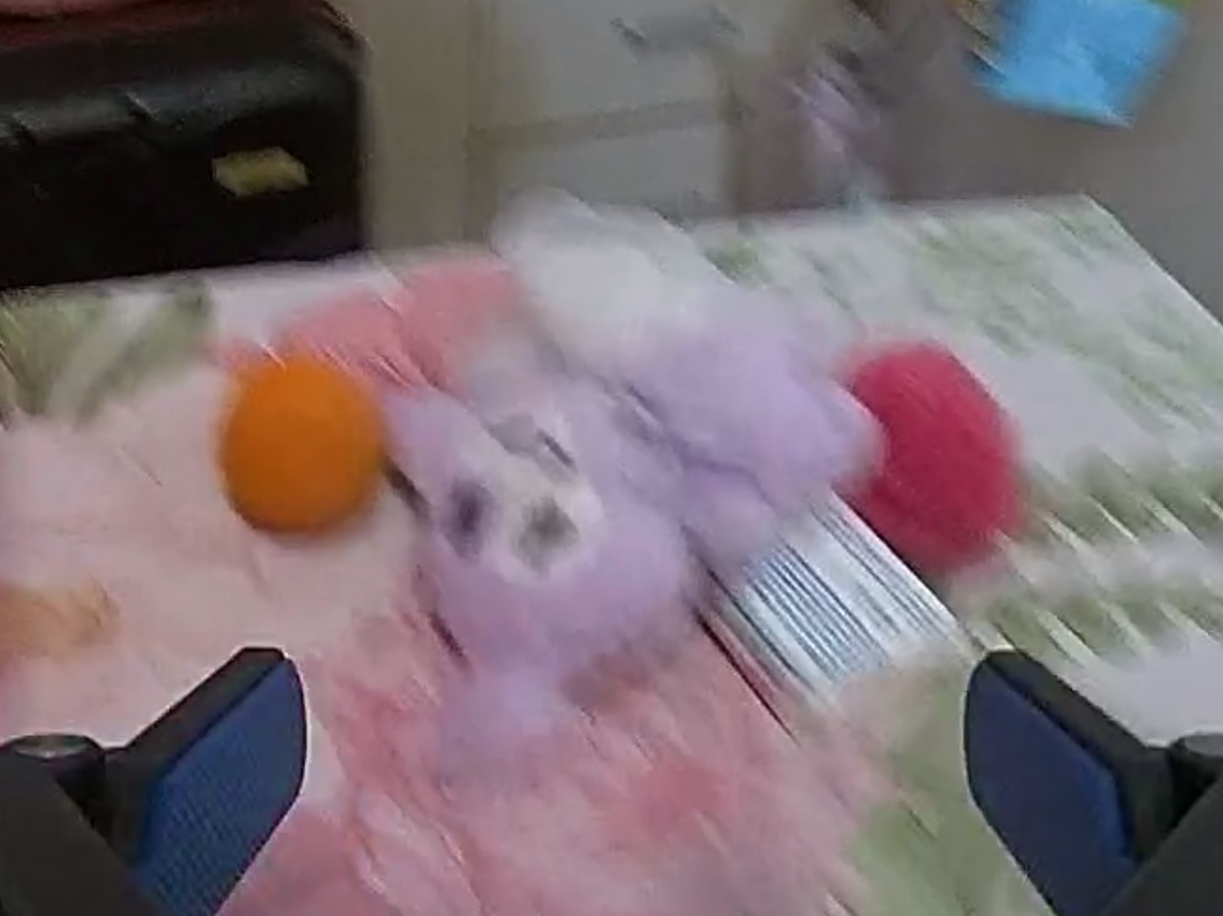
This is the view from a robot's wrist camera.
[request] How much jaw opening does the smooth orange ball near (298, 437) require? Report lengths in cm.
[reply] 3.9
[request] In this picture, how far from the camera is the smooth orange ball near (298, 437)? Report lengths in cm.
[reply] 32.1
